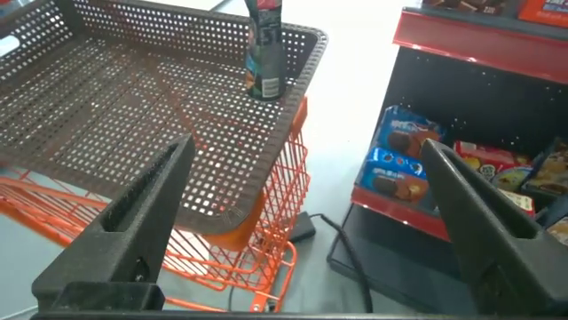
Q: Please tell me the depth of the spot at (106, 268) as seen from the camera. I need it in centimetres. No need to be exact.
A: 7 centimetres
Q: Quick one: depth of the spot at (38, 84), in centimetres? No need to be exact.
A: 47 centimetres
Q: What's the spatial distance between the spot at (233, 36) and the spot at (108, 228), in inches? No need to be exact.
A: 18 inches
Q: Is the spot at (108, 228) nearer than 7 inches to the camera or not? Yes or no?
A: Yes
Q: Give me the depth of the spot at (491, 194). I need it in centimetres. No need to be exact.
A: 9 centimetres
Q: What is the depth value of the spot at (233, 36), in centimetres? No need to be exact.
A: 47 centimetres
